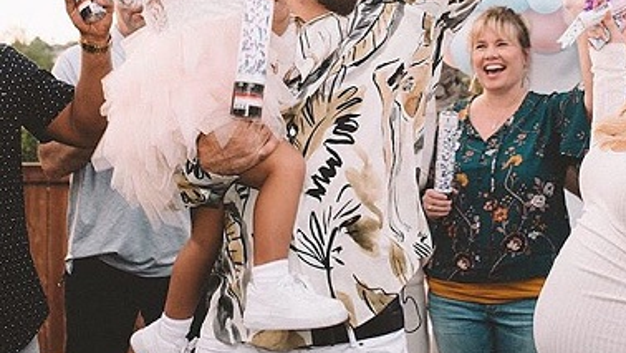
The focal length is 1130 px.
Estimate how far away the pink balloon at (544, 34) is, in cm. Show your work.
Opposite edges: (522, 18), (564, 18)
Real size ~ 19.1 cm
Apparent size = 564 - 522 = 42 px
Distance = focal length * real size / apparent size = 1130 * 19.1 / 42 = 513.9 cm
